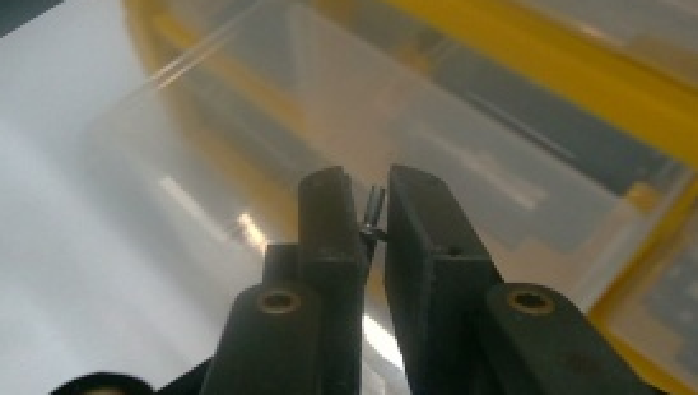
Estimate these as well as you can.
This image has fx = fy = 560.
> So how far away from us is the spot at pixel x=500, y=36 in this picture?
13.6 centimetres
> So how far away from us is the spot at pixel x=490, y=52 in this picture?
14.0 centimetres
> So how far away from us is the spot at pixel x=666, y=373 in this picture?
18.3 centimetres
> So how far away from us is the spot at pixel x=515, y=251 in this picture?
18.9 centimetres
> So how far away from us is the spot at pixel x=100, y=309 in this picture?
32.0 centimetres
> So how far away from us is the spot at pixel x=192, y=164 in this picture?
37.5 centimetres
